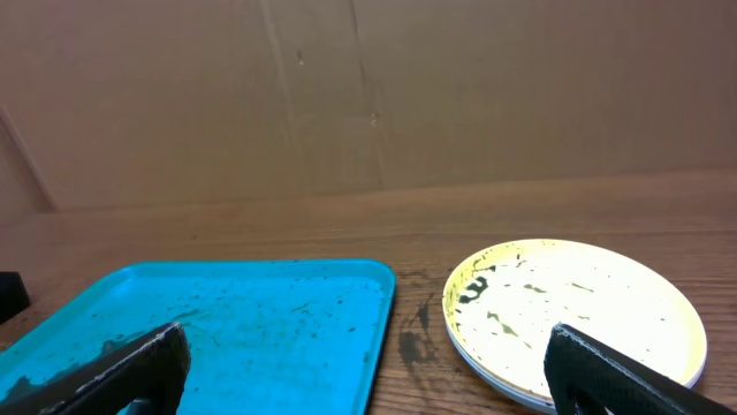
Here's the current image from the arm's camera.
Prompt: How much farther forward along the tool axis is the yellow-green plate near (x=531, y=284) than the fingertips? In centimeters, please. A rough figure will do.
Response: About 22 cm, forward only.

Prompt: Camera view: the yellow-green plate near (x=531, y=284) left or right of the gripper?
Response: The answer is right.

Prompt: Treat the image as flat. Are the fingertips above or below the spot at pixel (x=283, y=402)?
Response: In the image, the fingertips are above the spot at pixel (x=283, y=402).

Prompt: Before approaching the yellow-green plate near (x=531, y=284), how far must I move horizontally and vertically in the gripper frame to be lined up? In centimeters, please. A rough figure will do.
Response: It's 16 cm right and 14 cm down.

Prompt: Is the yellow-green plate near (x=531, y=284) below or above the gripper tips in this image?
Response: The yellow-green plate near (x=531, y=284) appears above the gripper tips in the image.

